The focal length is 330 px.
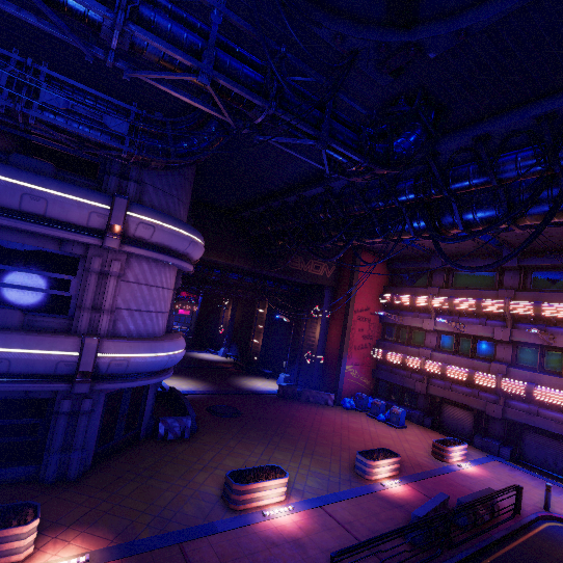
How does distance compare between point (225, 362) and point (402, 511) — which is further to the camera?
point (225, 362)

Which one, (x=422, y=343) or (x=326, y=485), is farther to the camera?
(x=422, y=343)

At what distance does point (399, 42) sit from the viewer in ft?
19.1

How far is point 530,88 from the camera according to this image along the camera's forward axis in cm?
788

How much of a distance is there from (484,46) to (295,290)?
80.6 ft

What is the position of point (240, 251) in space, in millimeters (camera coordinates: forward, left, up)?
(23205, 2844, 2034)

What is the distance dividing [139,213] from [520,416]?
22.7m

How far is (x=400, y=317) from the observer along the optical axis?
26.8 metres

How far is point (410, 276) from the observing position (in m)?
27.7

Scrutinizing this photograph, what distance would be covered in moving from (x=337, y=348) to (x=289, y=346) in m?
5.01

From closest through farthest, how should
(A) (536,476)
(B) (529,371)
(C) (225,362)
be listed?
(A) (536,476), (B) (529,371), (C) (225,362)

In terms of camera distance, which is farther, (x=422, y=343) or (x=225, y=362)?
(x=225, y=362)

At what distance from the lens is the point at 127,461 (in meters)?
12.6

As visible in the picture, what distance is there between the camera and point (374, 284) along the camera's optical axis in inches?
1108

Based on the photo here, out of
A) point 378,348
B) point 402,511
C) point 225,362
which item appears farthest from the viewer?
point 225,362

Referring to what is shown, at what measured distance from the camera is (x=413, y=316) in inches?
1031

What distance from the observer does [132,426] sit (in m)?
14.1

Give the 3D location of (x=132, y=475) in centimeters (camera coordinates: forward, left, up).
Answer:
(1176, 525, -685)

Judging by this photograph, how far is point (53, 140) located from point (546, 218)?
601 inches

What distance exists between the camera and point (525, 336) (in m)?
19.6

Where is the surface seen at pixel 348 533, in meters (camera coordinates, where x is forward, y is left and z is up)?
(10.35, -2.11, -7.92)

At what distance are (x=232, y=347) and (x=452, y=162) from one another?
3530 centimetres

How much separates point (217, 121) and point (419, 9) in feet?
20.7
